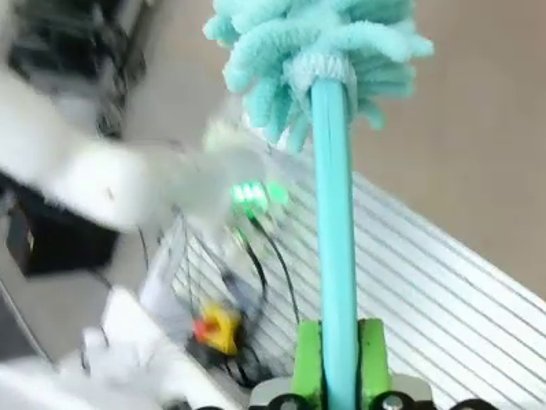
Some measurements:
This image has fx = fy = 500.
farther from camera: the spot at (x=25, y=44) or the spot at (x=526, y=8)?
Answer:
spot at (x=25, y=44)
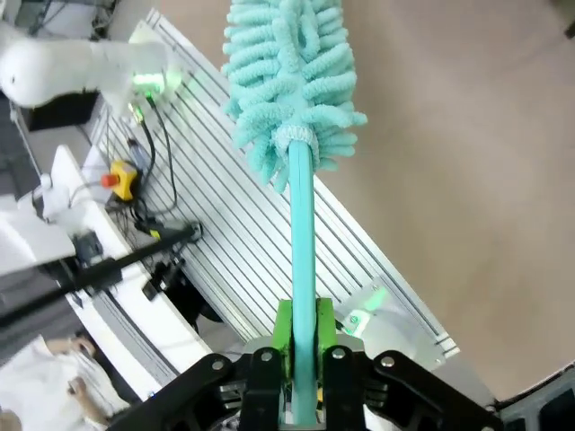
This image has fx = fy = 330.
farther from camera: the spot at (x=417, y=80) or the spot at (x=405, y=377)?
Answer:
spot at (x=417, y=80)
